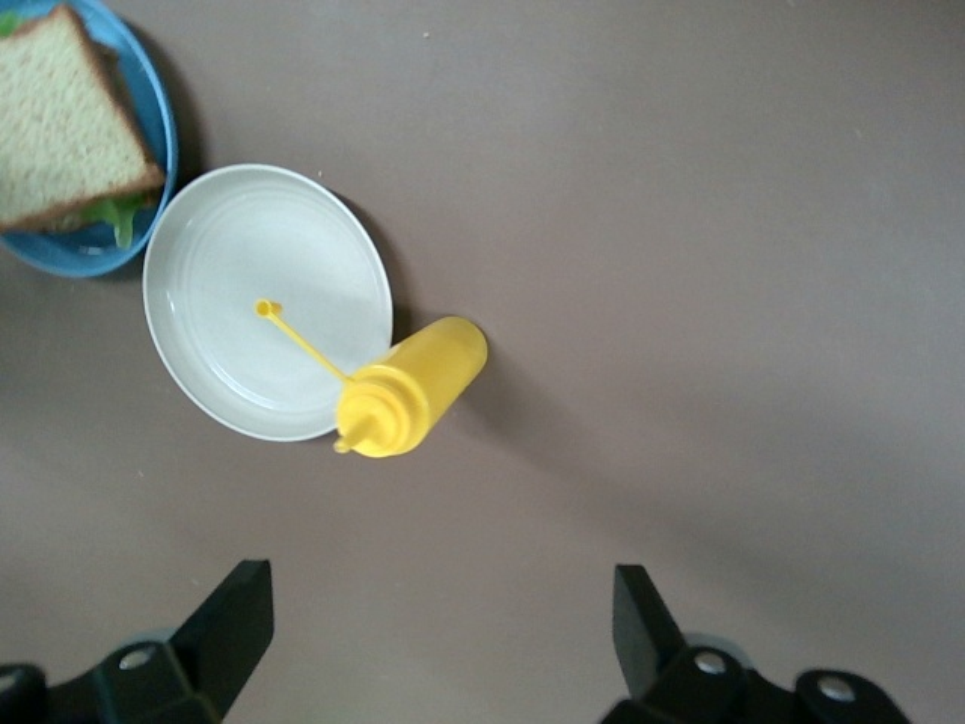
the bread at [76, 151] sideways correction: Left 0.264 m
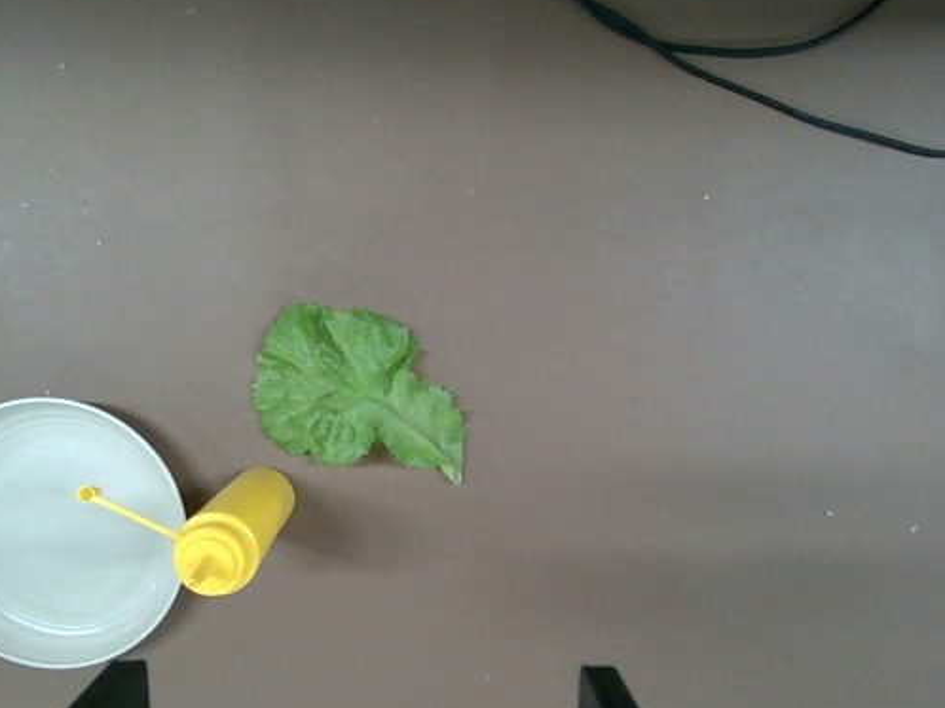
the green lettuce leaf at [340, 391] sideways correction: Left 0.041 m
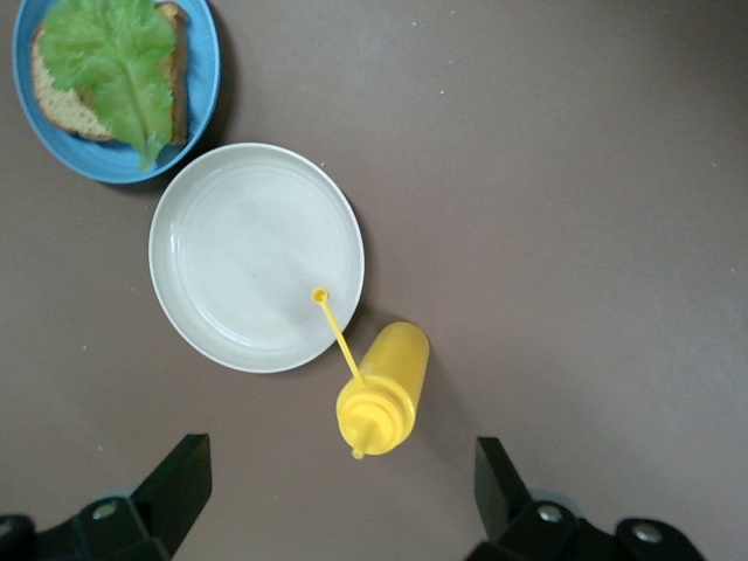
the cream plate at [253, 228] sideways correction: Left 0.098 m
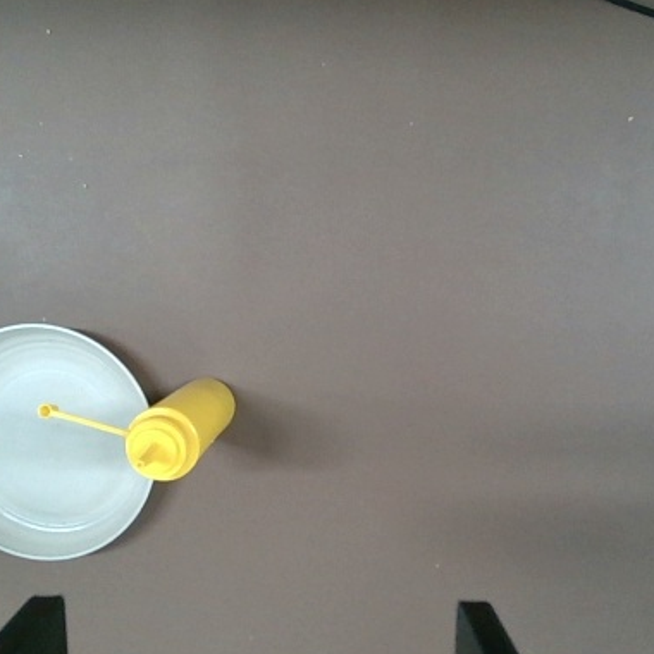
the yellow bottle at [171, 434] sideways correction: Left 0.071 m
